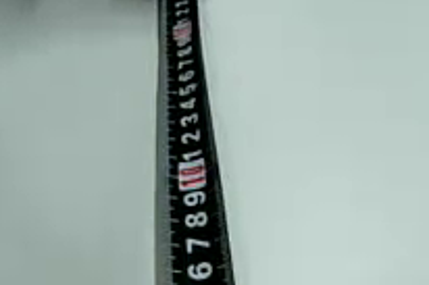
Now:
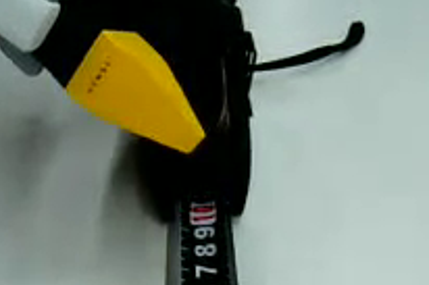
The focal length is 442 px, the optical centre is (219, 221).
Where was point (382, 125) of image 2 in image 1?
out of view
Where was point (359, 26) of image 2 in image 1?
out of view
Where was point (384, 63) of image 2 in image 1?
out of view
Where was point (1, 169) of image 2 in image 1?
out of view
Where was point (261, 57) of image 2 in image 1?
out of view
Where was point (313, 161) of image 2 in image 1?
out of view
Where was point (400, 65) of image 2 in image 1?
out of view
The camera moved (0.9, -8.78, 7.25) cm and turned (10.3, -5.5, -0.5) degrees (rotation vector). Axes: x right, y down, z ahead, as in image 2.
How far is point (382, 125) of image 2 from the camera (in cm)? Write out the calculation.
Same point in image 1: out of view, so can't triangulate
Estimated depth ≈ 23.7 cm
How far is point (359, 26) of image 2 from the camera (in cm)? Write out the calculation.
Same point in image 1: out of view, so can't triangulate
Estimated depth ≈ 30.8 cm
